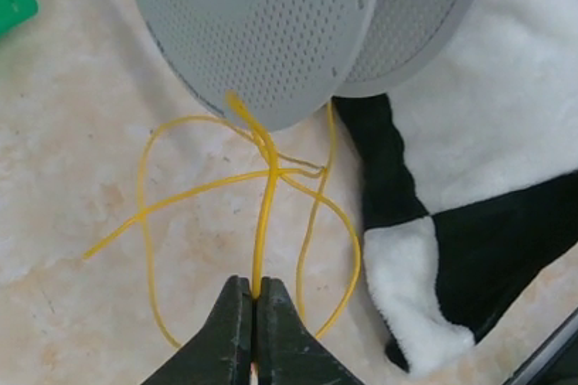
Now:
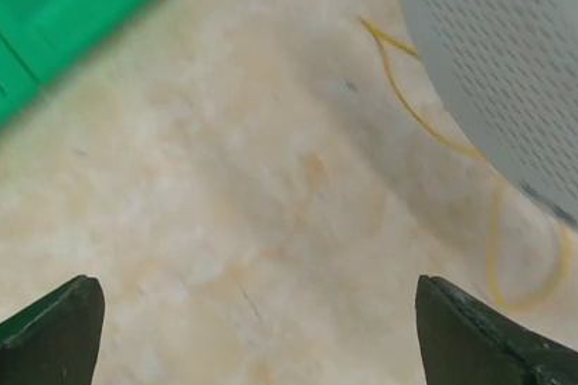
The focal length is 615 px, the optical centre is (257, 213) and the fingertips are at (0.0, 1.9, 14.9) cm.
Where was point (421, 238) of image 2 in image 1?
[192, 259]
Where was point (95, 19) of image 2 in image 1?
out of view
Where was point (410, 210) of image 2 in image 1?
[186, 236]
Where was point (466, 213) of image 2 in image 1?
[230, 242]
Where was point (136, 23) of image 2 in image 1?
out of view
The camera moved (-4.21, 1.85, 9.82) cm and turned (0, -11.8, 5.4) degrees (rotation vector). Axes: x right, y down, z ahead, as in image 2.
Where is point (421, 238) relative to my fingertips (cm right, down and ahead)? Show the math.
Same point in image 1: (192, 259)
Lens distortion: small
With the camera's turn undone = (192, 259) rotated by (0, 11.8, -5.4) degrees = (324, 259)
Shift in x = 324 - 421 = -97 px
Pixels from centre = 324 - 257 = 67 px
Depth = (focal length · move right - pixels from centre · move ahead) / shift = (615 · (-4.21) - 67 · 9.82) / (-97) = (-2589.15 - 657.94) / (-97) = -3247.09 / (-97) = 33.5 cm
Right of the camera = (x - centre x) · depth / focal length = (421 - 257) · 33.5 / 615 = 8.9 cm
Down from the camera = (y - centre y) · depth / focal length = (238 - 213) · 33.5 / 615 = 1.4 cm
From the fingertips = (right, down, depth) - fingertips = (8.9, 1.4, 33.5) - (0.0, 1.9, 14.9) = (8.9, -0.5, 18.6) cm
Would closing now pinch that exact spot? no
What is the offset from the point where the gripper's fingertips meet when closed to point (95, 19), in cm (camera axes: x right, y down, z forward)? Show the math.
Same point in image 1: out of view, so can't triangulate
Estimated depth ≈ 32.0 cm
Right of the camera = (x - centre x) · depth / focal length = (95 - 257) · 32.0 / 615 = -8.4 cm
Down from the camera = (y - centre y) · depth / focal length = (19 - 213) · 32.0 / 615 = -10.1 cm
From the fingertips = (right, down, depth) - fingertips = (-8.4, -10.1, 32.0) - (0.0, 1.9, 14.9) = (-8.4, -12.0, 17.1) cm
Would closing now pinch that exact spot? no
